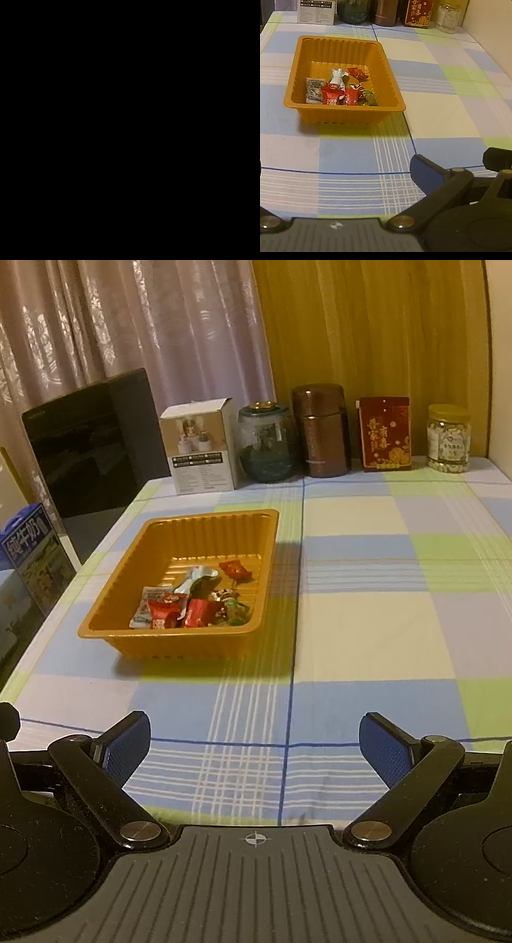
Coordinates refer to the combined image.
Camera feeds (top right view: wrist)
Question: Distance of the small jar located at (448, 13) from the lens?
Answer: 32.8 inches

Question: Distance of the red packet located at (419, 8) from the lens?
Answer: 31.4 inches

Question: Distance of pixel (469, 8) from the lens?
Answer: 36.2 inches

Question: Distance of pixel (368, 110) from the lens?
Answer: 15.3 inches

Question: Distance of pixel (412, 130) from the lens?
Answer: 18.4 inches

